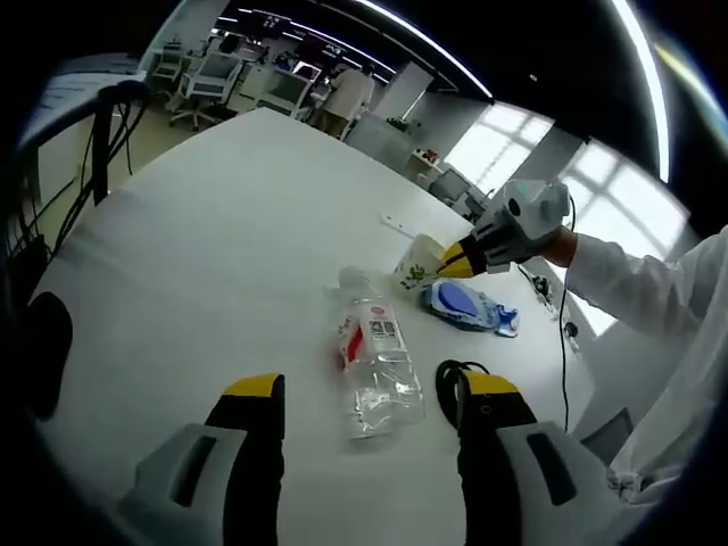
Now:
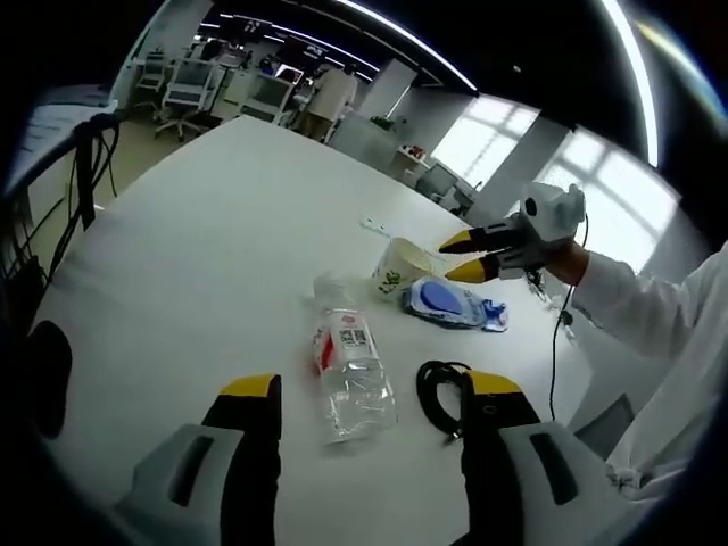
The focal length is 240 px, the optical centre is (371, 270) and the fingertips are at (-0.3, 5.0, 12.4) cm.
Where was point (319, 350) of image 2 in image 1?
[345, 341]
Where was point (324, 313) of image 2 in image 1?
[352, 303]
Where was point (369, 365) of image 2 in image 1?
[397, 358]
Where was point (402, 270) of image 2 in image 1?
[427, 264]
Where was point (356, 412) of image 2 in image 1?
[381, 406]
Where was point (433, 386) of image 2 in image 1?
[451, 385]
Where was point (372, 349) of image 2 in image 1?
[401, 342]
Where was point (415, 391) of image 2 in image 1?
[435, 389]
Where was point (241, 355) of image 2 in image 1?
[260, 344]
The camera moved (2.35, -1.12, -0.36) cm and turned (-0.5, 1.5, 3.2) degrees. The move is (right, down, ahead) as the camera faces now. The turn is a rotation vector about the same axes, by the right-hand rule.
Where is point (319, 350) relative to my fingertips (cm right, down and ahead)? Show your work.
In image 1: (345, 341)
Lens distortion: too large to triangulate
Depth ~ 21.0 cm
Right of the camera ~ -4.8 cm
Down from the camera ~ 7.4 cm
From the fingertips = (right, down, depth) - fingertips = (-4.8, 7.4, 21.0) - (-0.3, 5.0, 12.4) = (-4.5, 2.4, 8.6) cm
Would the fingertips close on that exact spot? no
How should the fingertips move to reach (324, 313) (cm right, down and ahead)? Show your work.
In image 1: (352, 303)
Lens distortion: small
With the camera's turn undone = (352, 303) rotated by (0.5, -1.5, -3.2) degrees = (348, 302)
Parallax in x = 348 - 324 = 24 px
Pixels from centre = 348 - 371 = -23 px
Depth = (focal length * move right - pixels from centre * move ahead) / parallax = (240 * 2.35 - (-23) * (-0.36)) / 24 = (564 - 8.28) / 24 = 555.72 / 24 = 23.2 cm
Right of the camera = (x - centre x) * depth / focal length = (324 - 371) * 23.2 / 240 = -4.5 cm
Down from the camera = (y - centre y) * depth / focal length = (313 - 270) * 23.2 / 240 = 4.2 cm
From the fingertips = (right, down, depth) - fingertips = (-4.5, 4.2, 23.2) - (-0.3, 5.0, 12.4) = (-4.2, -0.8, 10.8) cm
Would the fingertips close on that exact spot? no
